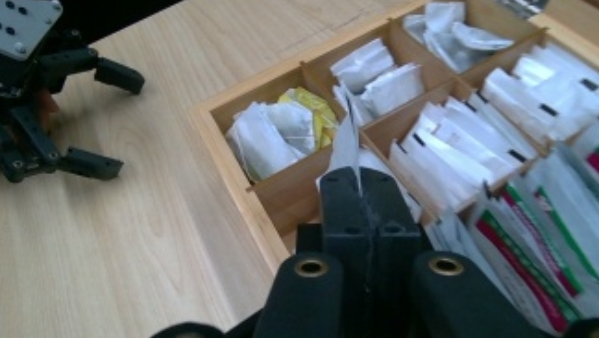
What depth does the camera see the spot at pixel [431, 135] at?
About 218 mm
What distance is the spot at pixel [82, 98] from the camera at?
About 403 mm
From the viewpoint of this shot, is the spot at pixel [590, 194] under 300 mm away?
Yep
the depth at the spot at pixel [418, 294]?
About 69 mm
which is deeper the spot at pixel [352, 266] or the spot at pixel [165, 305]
The spot at pixel [165, 305]
